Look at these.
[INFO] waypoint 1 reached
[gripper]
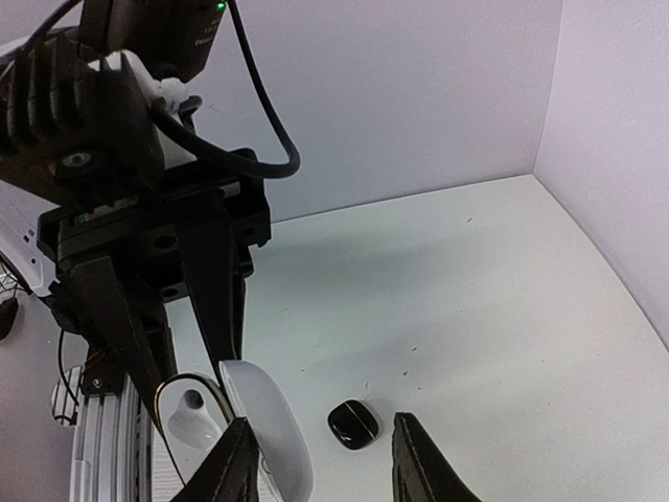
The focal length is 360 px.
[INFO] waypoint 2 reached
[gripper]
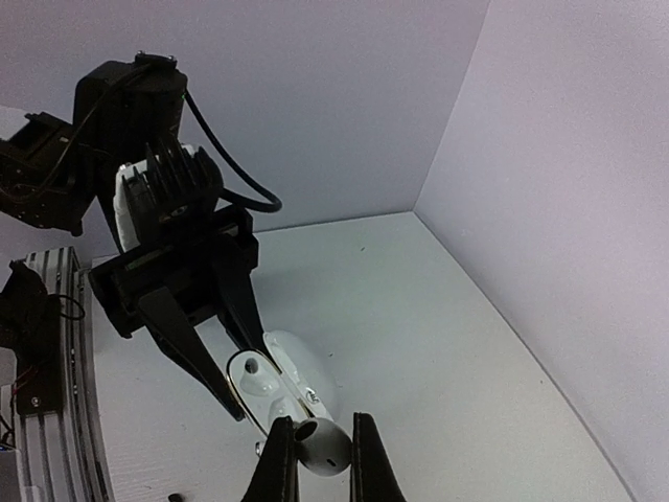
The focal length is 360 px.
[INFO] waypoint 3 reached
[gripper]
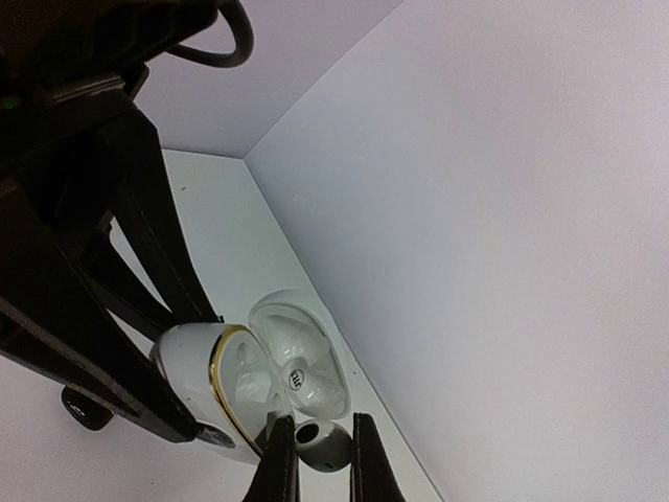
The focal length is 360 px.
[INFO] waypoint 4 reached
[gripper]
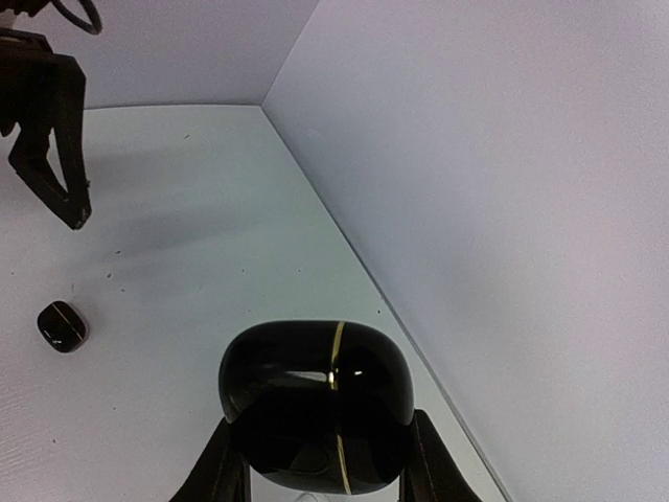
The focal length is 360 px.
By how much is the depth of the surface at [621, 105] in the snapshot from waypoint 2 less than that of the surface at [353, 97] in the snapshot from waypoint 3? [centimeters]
23.6 cm
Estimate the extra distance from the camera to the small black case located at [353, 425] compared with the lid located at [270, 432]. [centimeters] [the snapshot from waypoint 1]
25.1 cm
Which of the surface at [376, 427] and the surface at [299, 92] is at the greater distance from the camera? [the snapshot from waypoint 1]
the surface at [299, 92]
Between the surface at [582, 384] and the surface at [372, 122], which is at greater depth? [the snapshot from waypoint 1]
the surface at [372, 122]
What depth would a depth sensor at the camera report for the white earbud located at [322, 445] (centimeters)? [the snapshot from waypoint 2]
8.4 cm
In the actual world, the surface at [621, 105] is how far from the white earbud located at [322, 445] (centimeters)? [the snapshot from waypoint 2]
59.3 cm
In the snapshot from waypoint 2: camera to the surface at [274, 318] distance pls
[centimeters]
54.9 cm
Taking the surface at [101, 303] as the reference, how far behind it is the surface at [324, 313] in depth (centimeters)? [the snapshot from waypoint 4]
16.1 cm
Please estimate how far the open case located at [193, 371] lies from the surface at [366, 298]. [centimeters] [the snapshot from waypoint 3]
58.2 cm
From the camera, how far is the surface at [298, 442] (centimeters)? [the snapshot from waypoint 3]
8.6 cm
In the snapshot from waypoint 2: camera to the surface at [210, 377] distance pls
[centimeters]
16.3 cm
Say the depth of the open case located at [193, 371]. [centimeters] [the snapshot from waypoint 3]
7.6 cm
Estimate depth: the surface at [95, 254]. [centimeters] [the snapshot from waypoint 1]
11.6 cm
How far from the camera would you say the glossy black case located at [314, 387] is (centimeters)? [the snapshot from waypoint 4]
6.5 cm
